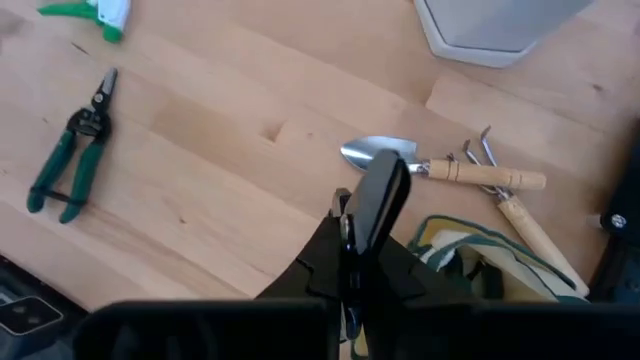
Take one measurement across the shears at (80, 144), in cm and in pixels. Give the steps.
True size ≈ 4.7 cm
Edges: (62, 134), (101, 156)
Apparent size = sqrt((101 - 62)^2 + (156 - 134)^2) = 45 px
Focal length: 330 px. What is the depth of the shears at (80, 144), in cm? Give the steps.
Distance from the camera = focal length * true size / apparent size = 330 * 4.7 / 45 = 34.5 cm
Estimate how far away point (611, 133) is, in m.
0.287
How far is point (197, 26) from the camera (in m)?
0.348
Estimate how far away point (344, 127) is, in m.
0.316
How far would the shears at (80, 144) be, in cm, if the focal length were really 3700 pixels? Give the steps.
Distance from the camera = focal length * true size / apparent size = 3700 * 4.7 / 45 = 386.4 cm
